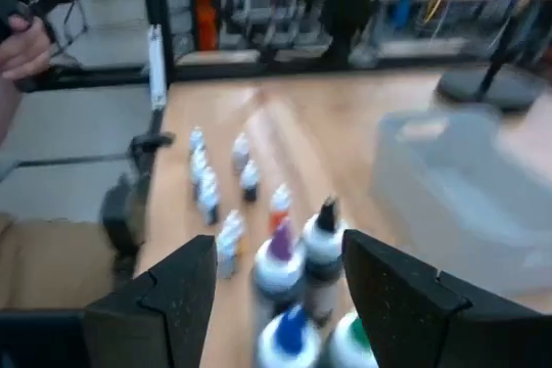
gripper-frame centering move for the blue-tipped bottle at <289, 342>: Right: 8 millimetres and down: 64 millimetres.
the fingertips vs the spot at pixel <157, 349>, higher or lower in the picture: Higher.
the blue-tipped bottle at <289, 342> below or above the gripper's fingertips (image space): Below.
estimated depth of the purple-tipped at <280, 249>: 189 millimetres.
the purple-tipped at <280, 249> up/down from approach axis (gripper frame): Down: 45 millimetres.
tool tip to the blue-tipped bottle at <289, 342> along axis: 20 millimetres.
